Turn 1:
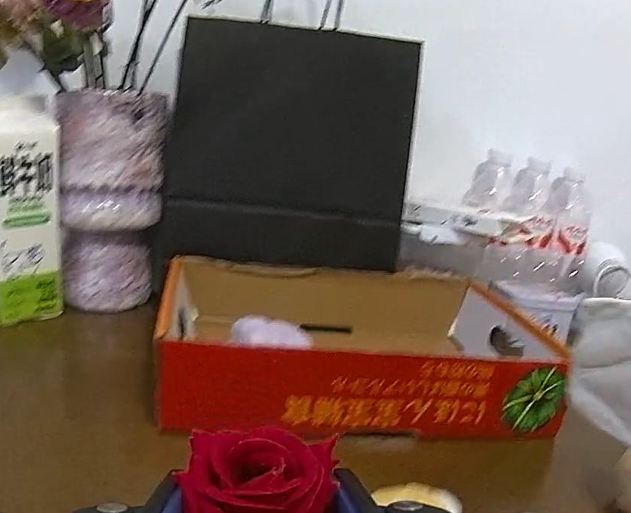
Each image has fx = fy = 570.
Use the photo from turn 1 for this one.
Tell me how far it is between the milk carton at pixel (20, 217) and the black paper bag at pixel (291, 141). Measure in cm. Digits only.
28
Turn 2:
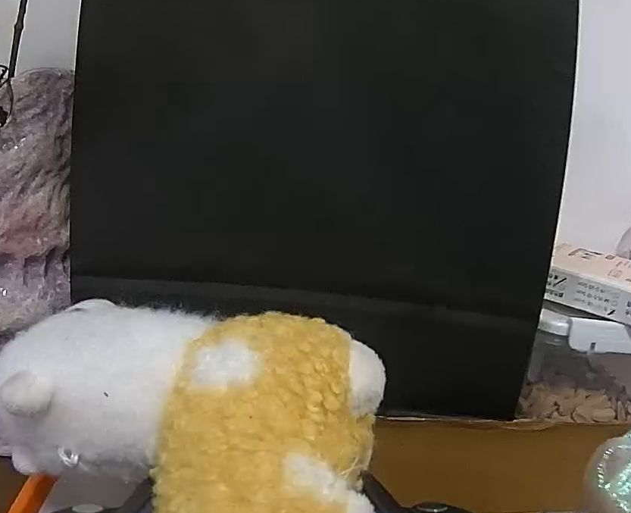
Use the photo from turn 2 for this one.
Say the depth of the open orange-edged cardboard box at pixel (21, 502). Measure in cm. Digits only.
18
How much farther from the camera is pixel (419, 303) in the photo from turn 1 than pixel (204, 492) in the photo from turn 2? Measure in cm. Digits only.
51
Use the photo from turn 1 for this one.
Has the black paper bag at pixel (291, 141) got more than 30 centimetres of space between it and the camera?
yes
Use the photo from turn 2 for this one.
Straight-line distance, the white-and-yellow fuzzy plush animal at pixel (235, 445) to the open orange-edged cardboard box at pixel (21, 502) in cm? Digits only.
13
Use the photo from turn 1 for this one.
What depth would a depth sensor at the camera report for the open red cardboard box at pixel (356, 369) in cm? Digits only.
37
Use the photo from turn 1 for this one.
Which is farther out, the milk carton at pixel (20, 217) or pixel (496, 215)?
pixel (496, 215)
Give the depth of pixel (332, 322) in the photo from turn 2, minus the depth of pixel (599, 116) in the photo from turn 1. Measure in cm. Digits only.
-45
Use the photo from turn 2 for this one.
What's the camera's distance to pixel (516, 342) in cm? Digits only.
29
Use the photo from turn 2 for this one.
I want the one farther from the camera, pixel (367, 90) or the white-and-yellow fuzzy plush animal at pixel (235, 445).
pixel (367, 90)
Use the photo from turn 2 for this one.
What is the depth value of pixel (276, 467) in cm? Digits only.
11
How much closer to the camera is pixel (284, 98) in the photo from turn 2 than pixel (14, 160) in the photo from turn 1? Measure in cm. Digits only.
22
